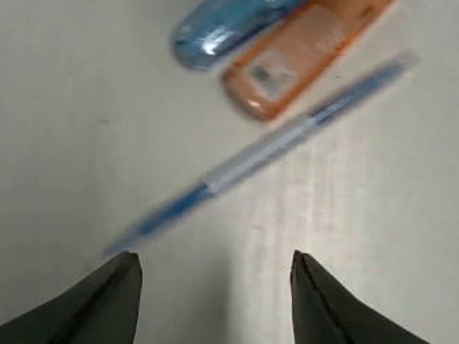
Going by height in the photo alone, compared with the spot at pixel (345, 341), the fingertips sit higher.
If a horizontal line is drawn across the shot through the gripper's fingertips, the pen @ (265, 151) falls above it.
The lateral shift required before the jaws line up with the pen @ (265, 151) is 17 millimetres to the right.
